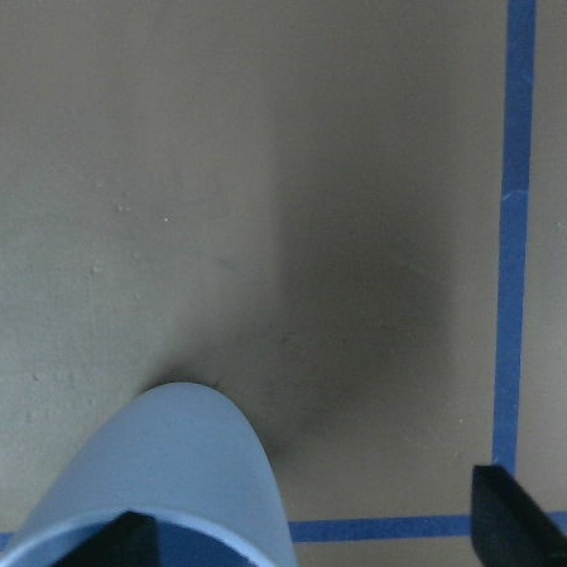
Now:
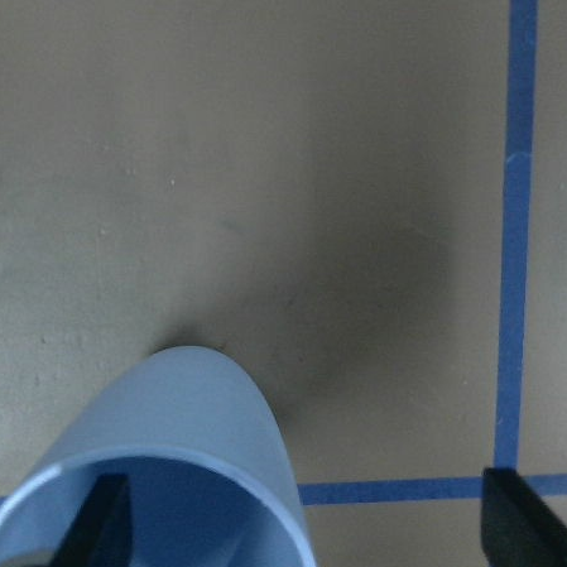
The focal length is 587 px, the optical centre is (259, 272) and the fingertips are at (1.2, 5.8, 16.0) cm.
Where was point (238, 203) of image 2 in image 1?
[231, 242]
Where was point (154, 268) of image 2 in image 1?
[147, 306]
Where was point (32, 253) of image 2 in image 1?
[24, 290]
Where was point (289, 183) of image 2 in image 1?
[283, 221]
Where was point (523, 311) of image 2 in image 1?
[519, 349]
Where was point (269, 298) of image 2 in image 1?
[263, 336]
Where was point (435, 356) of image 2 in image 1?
[431, 395]
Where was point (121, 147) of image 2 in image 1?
[114, 184]
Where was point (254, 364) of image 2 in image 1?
[248, 401]
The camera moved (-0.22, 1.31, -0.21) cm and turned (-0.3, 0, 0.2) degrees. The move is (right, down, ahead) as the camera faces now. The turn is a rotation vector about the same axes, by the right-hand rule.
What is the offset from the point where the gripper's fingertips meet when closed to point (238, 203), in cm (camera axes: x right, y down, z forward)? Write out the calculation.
Match in image 1: (231, 242)
Lens distortion: small
With the camera's turn undone = (231, 242) rotated by (0.3, 0, -0.2) degrees = (231, 239)
Shift in y = 239 - 203 = 36 px
Pixels from centre = 239 - 272 = -33 px
Depth = (focal length * move down - pixels from centre * move ahead) / shift = (587 * 1.31 - (-33) * (-0.21)) / 36 = (768.97 - 6.93) / 36 = 762.04 / 36 = 21.2 cm
Right of the camera = (x - centre x) * depth / focal length = (238 - 259) * 21.2 / 587 = -0.8 cm
Down from the camera = (y - centre y) * depth / focal length = (203 - 272) * 21.2 / 587 = -2.5 cm
Offset = (right, down, depth) - fingertips = (-0.8, -2.5, 21.2) - (1.2, 5.8, 16.0) = (-2.0, -8.3, 5.2) cm
Would closing now pinch that exact spot? no
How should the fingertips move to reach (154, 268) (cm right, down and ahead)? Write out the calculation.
Match in image 1: (147, 306)
Lens distortion: small
With the camera's turn undone = (147, 306) rotated by (0.3, 0, -0.2) degrees = (147, 303)
Shift in y = 303 - 268 = 35 px
Pixels from centre = 303 - 272 = 31 px
Depth = (focal length * move down - pixels from centre * move ahead) / shift = (587 * 1.31 - 31 * (-0.21)) / 35 = (768.97 - (-6.51)) / 35 = 775.48 / 35 = 22.2 cm
Right of the camera = (x - centre x) * depth / focal length = (154 - 259) * 22.2 / 587 = -4.0 cm
Down from the camera = (y - centre y) * depth / focal length = (268 - 272) * 22.2 / 587 = -0.2 cm
Offset = (right, down, depth) - fingertips = (-4.0, -0.2, 22.2) - (1.2, 5.8, 16.0) = (-5.2, -6.0, 6.2) cm
Would closing now pinch that exact spot? no
